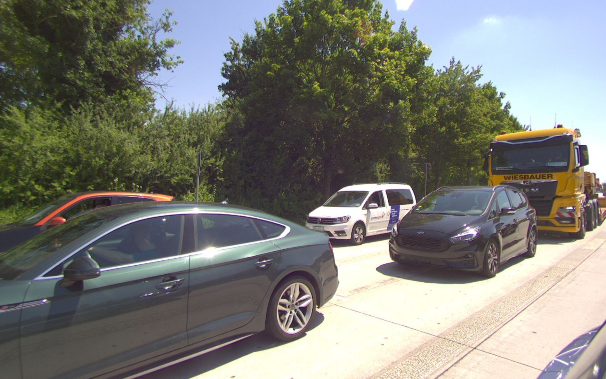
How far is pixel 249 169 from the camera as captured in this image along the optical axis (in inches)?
642

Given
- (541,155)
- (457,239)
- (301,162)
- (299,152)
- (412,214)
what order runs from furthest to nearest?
(299,152), (301,162), (541,155), (412,214), (457,239)

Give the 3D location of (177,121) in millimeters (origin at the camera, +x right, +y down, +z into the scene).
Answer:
(-5406, -2806, 14591)

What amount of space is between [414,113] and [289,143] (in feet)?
23.8

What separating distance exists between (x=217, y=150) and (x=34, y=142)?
21.9 feet

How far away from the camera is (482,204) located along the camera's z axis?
7.76 meters

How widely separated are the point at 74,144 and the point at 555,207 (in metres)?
15.8

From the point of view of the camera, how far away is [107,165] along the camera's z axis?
1128 centimetres

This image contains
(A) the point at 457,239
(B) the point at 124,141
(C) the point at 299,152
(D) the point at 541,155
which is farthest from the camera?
(C) the point at 299,152

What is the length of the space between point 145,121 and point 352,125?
8750mm

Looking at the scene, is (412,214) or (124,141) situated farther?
(124,141)

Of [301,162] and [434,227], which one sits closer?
[434,227]

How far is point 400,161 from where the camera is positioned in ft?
83.2

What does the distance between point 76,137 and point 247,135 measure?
7.68 metres

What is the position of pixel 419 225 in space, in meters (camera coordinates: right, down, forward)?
(2.17, 0.65, 6.56)

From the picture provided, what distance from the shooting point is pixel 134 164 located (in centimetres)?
1227

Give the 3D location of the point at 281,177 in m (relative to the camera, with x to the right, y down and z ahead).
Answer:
(-1.08, -0.58, 17.29)

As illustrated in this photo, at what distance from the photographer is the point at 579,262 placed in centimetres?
741

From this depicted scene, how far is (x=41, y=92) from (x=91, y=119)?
70.8 inches

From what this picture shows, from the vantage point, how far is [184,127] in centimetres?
1452

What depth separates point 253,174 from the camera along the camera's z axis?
15897mm

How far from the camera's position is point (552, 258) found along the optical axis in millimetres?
7823

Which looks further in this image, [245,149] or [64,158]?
[245,149]
